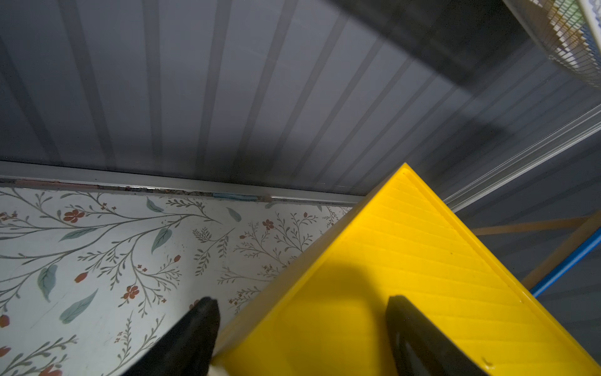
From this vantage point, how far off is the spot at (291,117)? 306 millimeters
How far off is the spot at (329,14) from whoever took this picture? 216 millimeters
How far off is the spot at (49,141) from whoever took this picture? 256 millimeters
